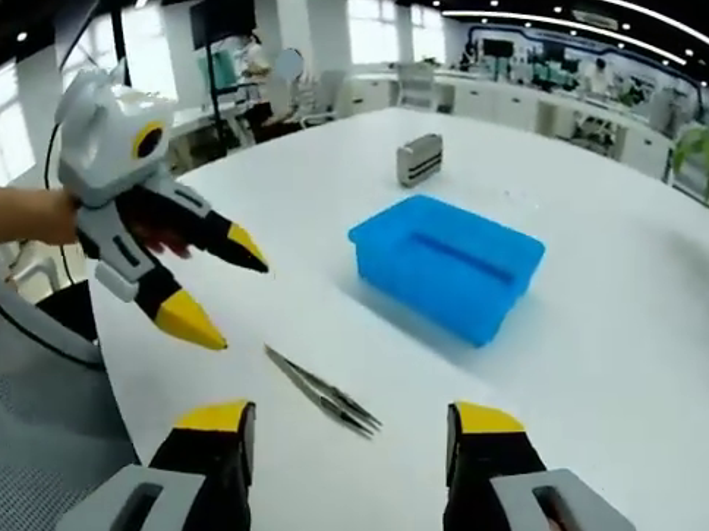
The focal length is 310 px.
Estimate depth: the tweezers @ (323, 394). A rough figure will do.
22cm
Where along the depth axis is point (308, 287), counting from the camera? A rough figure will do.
32cm
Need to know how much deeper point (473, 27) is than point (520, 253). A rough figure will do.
434cm
